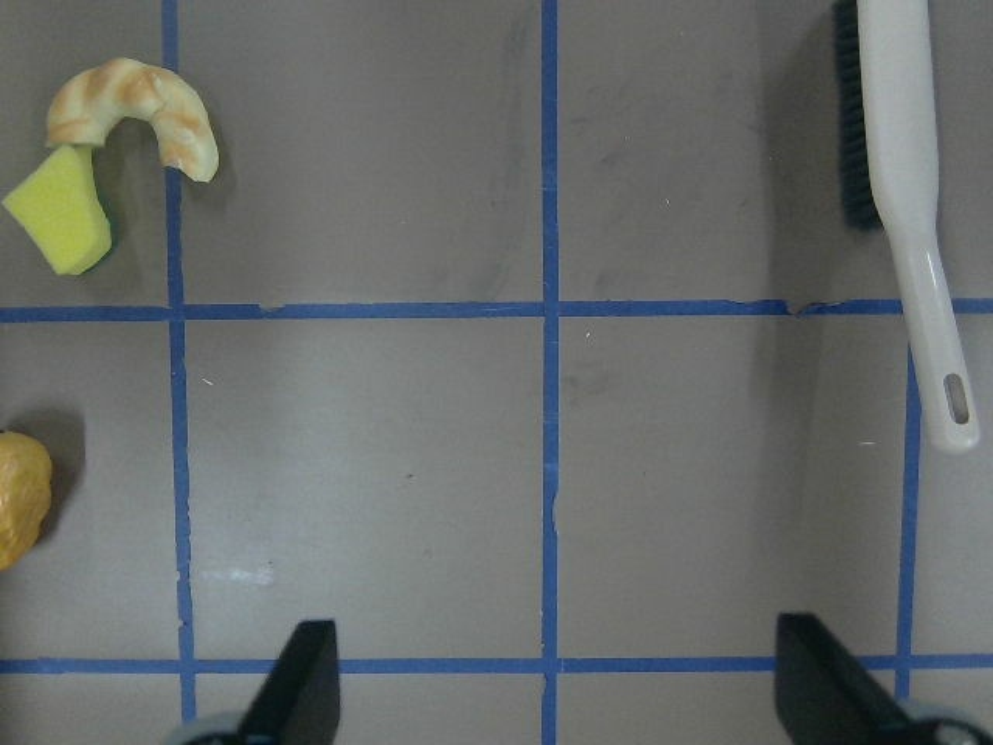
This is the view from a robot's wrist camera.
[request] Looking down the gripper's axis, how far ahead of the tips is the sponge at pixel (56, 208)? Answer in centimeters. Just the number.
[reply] 29.6
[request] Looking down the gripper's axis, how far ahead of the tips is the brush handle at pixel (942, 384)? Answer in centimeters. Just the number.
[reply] 23.2
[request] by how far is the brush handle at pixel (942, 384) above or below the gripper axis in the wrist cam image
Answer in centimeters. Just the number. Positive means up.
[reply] +3.1
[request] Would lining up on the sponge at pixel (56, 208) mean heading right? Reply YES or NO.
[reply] NO
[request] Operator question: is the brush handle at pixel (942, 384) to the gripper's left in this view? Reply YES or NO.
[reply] NO
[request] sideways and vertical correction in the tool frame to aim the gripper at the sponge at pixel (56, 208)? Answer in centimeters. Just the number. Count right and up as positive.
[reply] -28.7, +13.3
